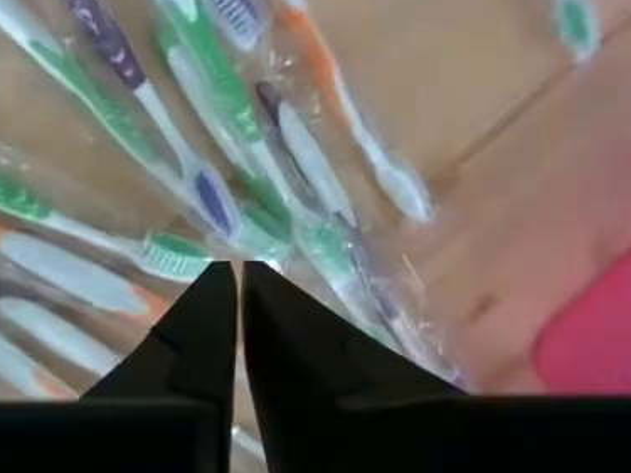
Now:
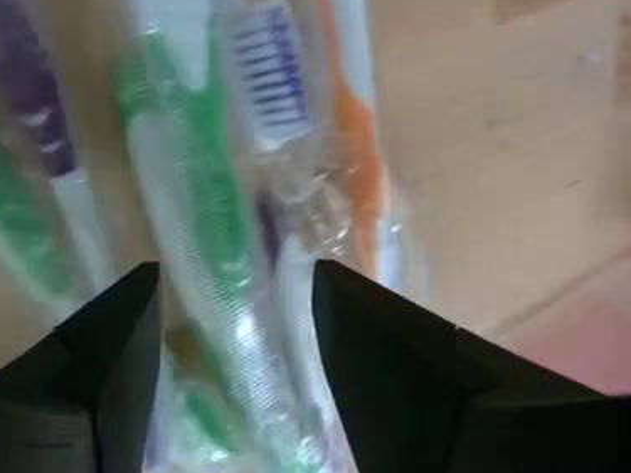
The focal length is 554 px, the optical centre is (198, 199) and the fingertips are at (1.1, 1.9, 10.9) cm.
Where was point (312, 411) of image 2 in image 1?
[335, 214]
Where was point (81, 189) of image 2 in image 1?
[149, 91]
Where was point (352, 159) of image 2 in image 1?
[300, 45]
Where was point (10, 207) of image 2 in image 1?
[116, 111]
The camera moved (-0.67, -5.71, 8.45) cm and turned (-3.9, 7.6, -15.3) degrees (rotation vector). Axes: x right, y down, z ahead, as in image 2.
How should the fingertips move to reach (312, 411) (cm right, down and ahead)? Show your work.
Same point in image 1: (335, 214)
Lens distortion: small
Without the rotation = (335, 214) rotated by (3.9, -7.6, 15.3) degrees = (256, 202)
Disparity in y = 202 - 411 = -209 px
Pixels from centre = 202 - 199 = 3 px
Depth = (focal length * move down - pixels from centre * move ahead) / disparity = (554 * (-5.71) - 3 * 8.45) / (-209) = (-3163.34 - 25.35) / (-209) = -3188.69 / (-209) = 15.3 cm
Right of the camera = (x - centre x) * depth / focal length = (312 - 198) * 15.3 / 554 = 3.1 cm
Down from the camera = (y - centre y) * depth / focal length = (411 - 199) * 15.3 / 554 = 5.9 cm
From the fingertips = (right, down, depth) - fingertips = (3.1, 5.9, 15.3) - (1.1, 1.9, 10.9) = (2.0, 4.0, 4.4) cm
Between the fingers? no
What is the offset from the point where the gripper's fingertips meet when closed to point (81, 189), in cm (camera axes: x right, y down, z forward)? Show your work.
Same point in image 1: (149, 91)
Lens distortion: small
Without the rotation = (149, 91) rotated by (3.9, -7.6, 15.3) degrees = (110, 30)
Disparity in y = 30 - 189 = -159 px
Pixels from centre = 30 - 199 = -169 px
Depth = (focal length * move down - pixels from centre * move ahead) / disparity = (554 * (-5.71) - (-169) * 8.45) / (-159) = (-3163.34 - (-1428.05)) / (-159) = -1735.29 / (-159) = 10.9 cm
Right of the camera = (x - centre x) * depth / focal length = (81 - 198) * 10.9 / 554 = -2.3 cm
Down from the camera = (y - centre y) * depth / focal length = (189 - 199) * 10.9 / 554 = -0.2 cm
From the fingertips = (right, down, depth) - fingertips = (-2.3, -0.2, 10.9) - (1.1, 1.9, 10.9) = (-3.4, -2.1, 0.0) cm
Between the fingers? no
